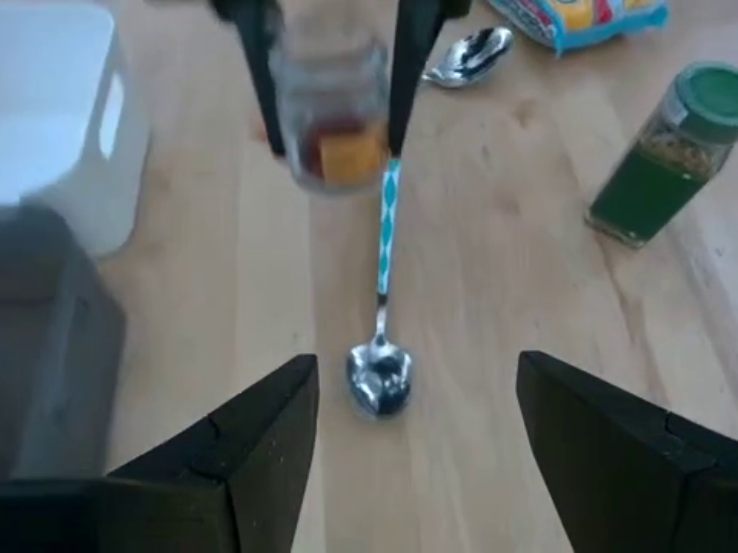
(1) Does dragging the white bin at (28, 59) rightward take it away from the middle of the image?
[a] yes [b] no
Solution: [b]
(2) If I push the jar at (714, 106) from its left side, will it move away from the centre or toward the centre of the photo?
[a] away from the centre [b] toward the centre
Solution: [a]
